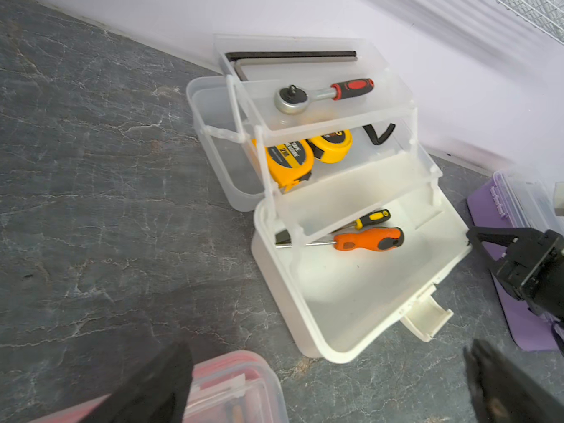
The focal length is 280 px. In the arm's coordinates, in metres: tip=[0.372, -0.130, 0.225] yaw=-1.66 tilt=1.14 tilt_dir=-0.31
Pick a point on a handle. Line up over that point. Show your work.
Handle: at (351, 88)
Going straight down, the gripper lands at: (222, 391)
Offset right in the picture: about 0.064 m
Offset up in the picture: about 0.261 m
Picture right, in the arm's axes = (cos(yaw), sin(yaw)) = (cos(-1.66), sin(-1.66)) = (-0.089, -0.996)
Picture up, in the arm's axes = (-sin(yaw), cos(yaw)) = (0.996, -0.089)
Move = offset right * picture right + offset up * picture up = 0.064 * (-0.089, -0.996) + 0.261 * (0.996, -0.089) = (0.254, -0.087) m
New position = tip + move = (0.372, -0.130) + (0.254, -0.087) = (0.626, -0.217) m
Length of the move = sqrt(0.254^2 + (-0.087)^2) = 0.268 m
Lined up before the move (within 0.02 m)? 0.268 >= 0.02, so no
